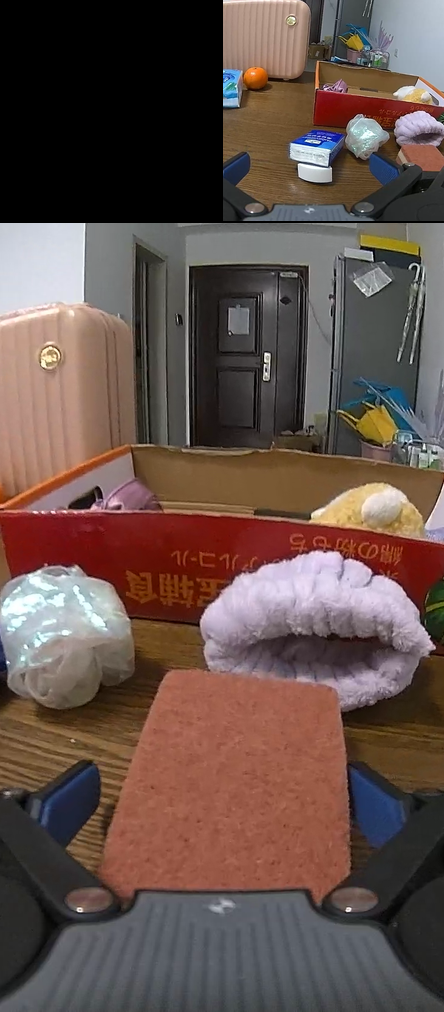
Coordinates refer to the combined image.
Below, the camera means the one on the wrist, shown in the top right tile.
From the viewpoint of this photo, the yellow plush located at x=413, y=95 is 37 centimetres away.
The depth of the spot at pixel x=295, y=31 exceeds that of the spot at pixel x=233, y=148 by 20 centimetres.
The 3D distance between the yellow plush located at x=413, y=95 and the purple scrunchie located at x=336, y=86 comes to 17 centimetres.
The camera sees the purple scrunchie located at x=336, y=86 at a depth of 39 centimetres.
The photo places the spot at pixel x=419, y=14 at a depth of 137 centimetres.
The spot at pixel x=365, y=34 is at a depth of 243 centimetres.
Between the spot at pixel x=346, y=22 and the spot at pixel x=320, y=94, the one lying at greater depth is the spot at pixel x=346, y=22.
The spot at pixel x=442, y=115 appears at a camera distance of 35 centimetres.
